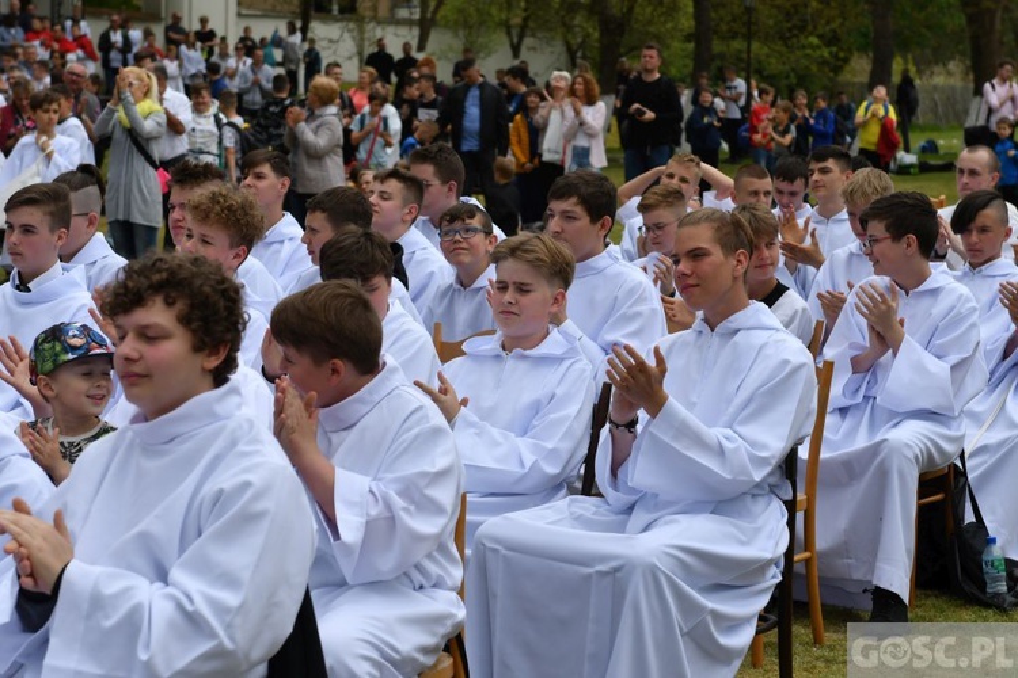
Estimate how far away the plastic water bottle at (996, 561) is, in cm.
673.4
